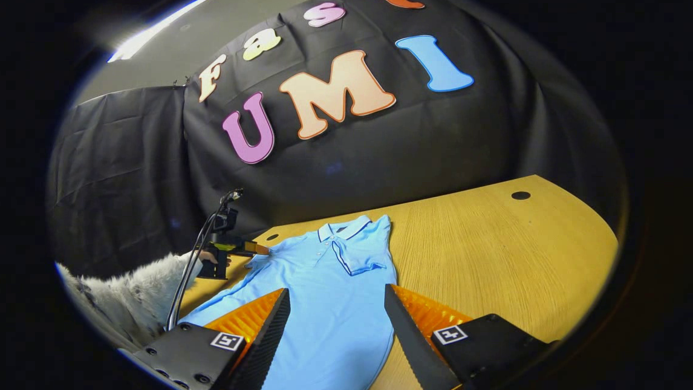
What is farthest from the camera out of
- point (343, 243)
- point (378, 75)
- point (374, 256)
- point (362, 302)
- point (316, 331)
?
point (378, 75)

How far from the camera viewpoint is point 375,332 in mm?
177

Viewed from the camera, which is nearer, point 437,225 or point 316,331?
point 316,331

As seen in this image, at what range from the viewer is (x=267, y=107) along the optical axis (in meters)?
0.655

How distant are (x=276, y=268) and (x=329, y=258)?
0.137m

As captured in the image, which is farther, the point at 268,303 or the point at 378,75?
the point at 378,75

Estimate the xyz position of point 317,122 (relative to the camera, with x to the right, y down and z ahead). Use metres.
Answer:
(-0.098, -0.288, 0.623)

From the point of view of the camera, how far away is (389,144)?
581 millimetres

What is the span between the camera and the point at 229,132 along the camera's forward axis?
738 millimetres

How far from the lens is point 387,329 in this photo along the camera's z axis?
0.579ft

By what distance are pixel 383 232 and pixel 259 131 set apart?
25.45 inches

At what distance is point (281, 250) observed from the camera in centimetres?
53.2

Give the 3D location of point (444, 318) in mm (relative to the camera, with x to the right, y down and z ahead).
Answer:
(58, 79, 78)

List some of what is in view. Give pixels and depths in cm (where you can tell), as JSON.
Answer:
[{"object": "folded sleeve", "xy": [365, 262], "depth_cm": 33.1}, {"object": "fuzzy white sleeve", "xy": [129, 292]}, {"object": "shirt", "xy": [323, 298], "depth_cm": 27.3}]

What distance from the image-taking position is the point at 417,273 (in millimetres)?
269

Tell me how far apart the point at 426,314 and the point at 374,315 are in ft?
0.523

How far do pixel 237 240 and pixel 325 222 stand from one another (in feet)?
1.167

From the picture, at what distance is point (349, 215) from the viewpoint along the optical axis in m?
0.697
